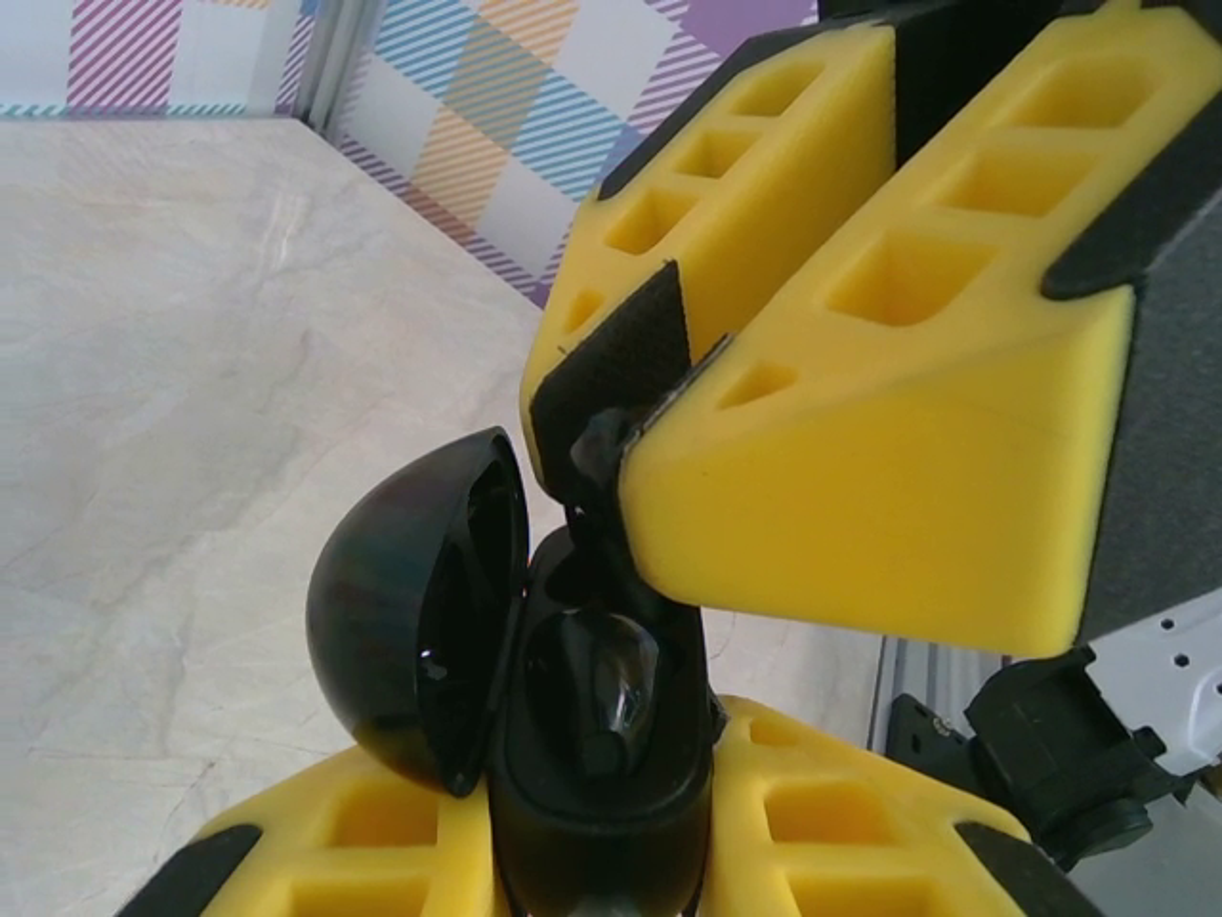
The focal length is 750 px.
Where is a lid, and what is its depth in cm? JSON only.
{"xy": [417, 577], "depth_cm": 6.4}
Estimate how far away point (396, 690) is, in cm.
6.0
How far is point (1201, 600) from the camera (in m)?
0.35
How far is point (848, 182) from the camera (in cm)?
8.9
